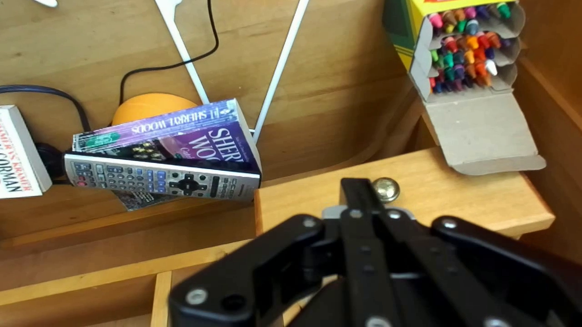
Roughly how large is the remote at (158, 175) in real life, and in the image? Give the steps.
Real span ~ 19.0 cm
Edge pixels: (65, 169), (259, 182)
Span in pixels = sqrt((259 - 65)**2 + (182 - 169)**2) = 194 px
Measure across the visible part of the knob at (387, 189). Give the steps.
Real span ~ 2.0 cm
Edge pixels: (381, 177), (393, 201)
Span in pixels = sqrt((393 - 381)**2 + (201 - 177)**2) = 27 px
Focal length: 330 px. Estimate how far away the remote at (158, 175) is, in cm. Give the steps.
Distance = focal length * real span / span in pixels = 330 * 19.0 / 194 = 32.3 cm
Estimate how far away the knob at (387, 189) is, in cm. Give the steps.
Distance = focal length * real span / span in pixels = 330 * 2.0 / 27 = 24.4 cm
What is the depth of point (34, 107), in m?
0.37
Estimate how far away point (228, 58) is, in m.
0.36
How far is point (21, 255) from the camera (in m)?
0.59
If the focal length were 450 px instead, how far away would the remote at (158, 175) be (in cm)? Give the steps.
Distance = focal length * real span / span in pixels = 450 * 19.0 / 194 = 44.1 cm
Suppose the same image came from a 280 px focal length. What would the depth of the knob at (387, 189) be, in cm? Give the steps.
Distance = focal length * real span / span in pixels = 280 * 2.0 / 27 = 20.7 cm
